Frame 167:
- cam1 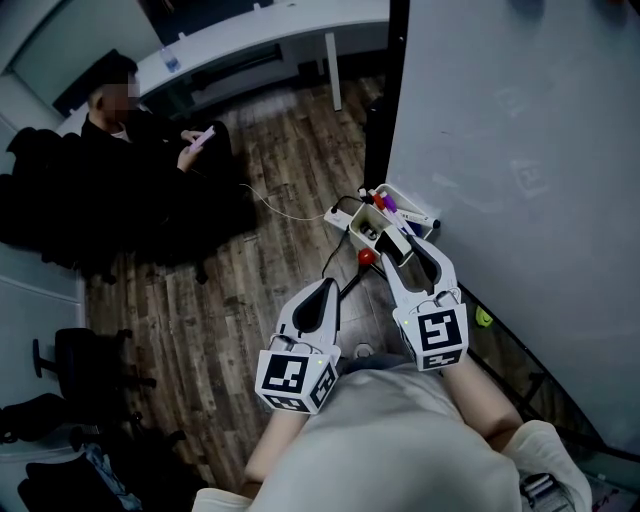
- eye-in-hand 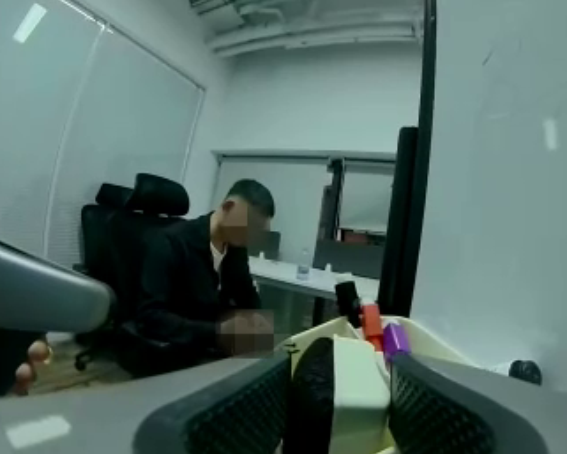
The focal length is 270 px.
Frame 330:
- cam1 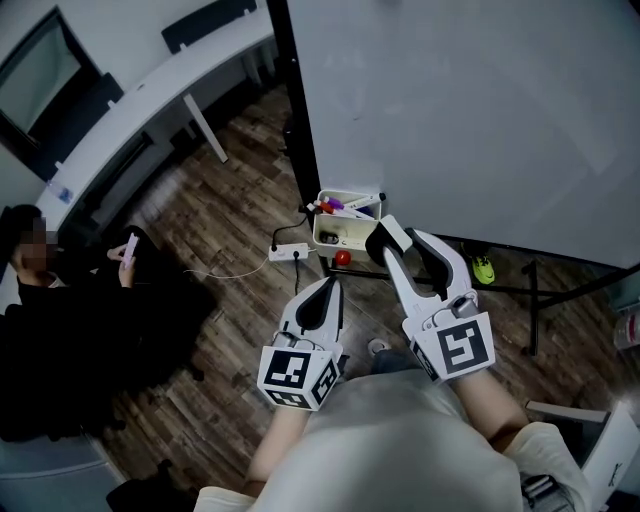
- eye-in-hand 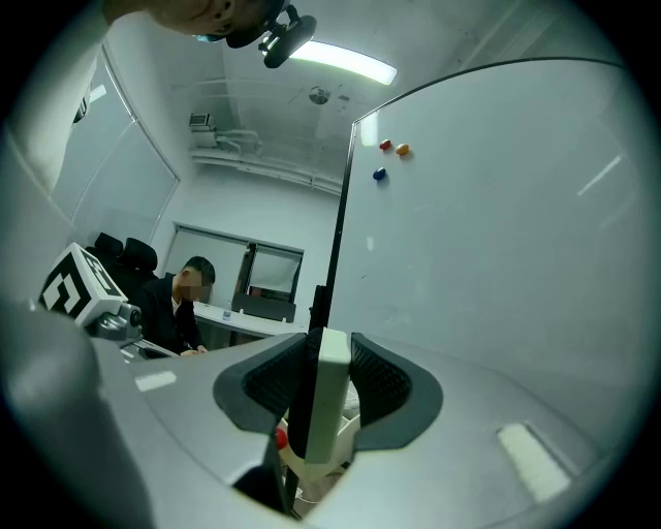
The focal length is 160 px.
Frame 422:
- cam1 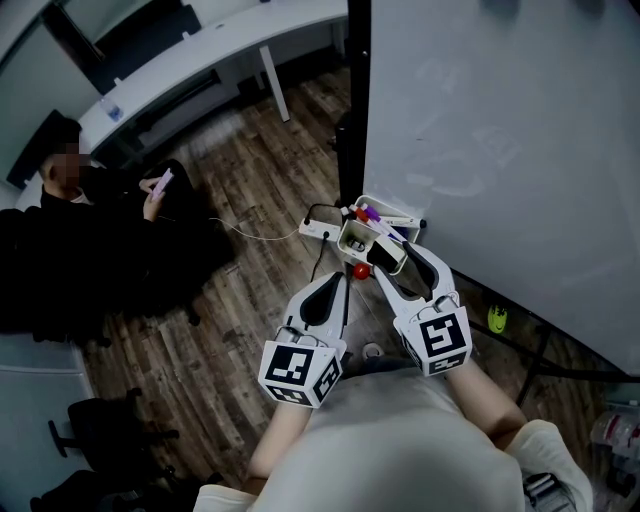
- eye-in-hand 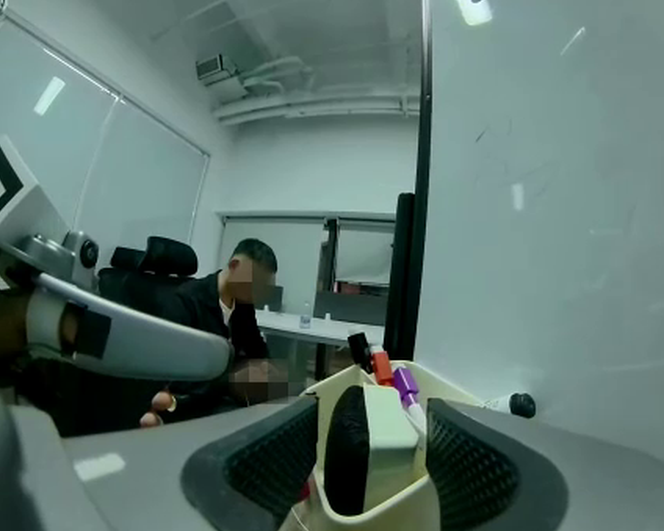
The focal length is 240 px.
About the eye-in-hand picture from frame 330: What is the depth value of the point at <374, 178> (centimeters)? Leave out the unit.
29.4
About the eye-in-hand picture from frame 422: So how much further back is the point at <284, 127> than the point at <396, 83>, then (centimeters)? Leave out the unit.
70.5
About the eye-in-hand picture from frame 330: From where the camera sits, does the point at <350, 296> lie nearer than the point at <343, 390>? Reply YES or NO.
NO
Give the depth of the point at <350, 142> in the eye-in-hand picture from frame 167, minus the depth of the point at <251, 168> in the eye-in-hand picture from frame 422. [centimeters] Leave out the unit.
-45.4
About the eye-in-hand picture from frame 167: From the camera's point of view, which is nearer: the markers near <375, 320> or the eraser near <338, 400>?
eraser
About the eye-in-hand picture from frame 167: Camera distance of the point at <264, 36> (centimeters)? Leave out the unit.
220.1
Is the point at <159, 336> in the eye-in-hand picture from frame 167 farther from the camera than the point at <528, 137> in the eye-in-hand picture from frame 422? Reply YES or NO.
YES
